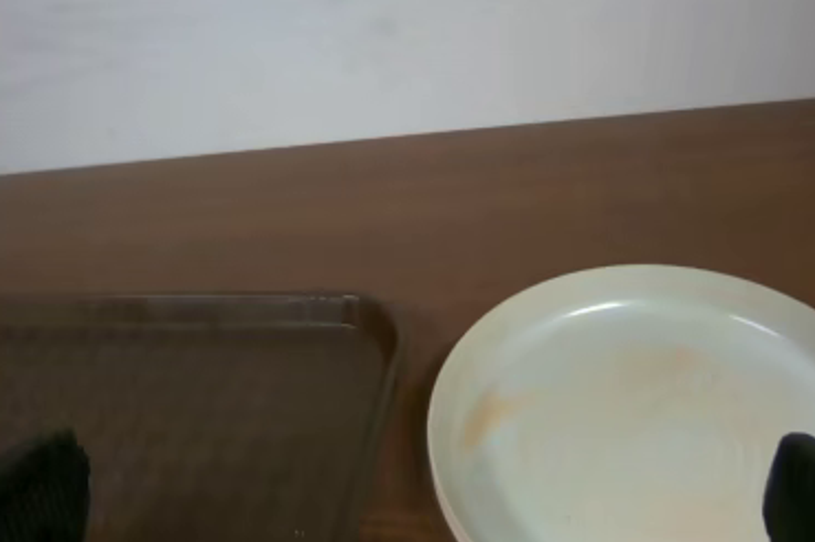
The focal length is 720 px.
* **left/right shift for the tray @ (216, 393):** 4.2in to the left
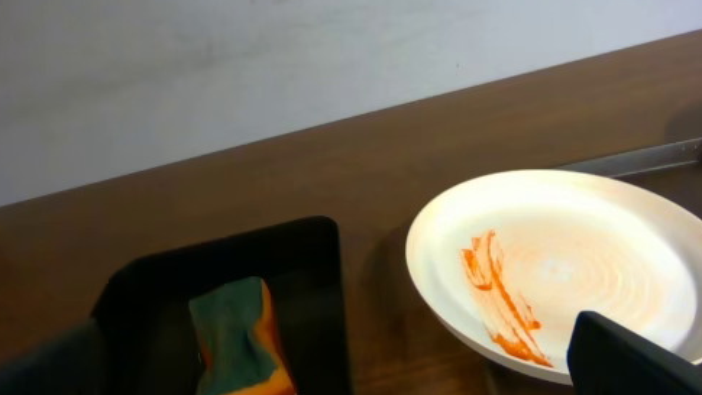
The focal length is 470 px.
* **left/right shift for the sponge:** 2.1in to the left
